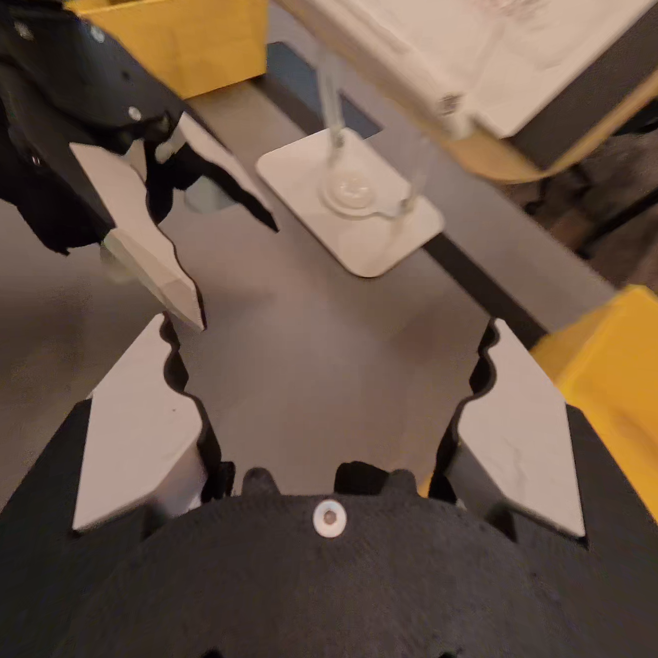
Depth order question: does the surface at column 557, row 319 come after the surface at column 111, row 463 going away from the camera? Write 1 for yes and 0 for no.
1

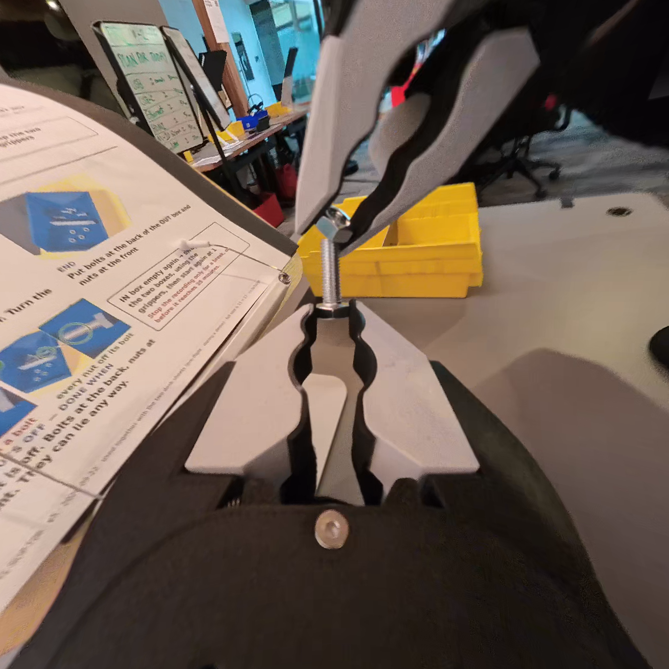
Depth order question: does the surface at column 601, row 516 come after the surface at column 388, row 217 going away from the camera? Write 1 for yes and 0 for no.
1

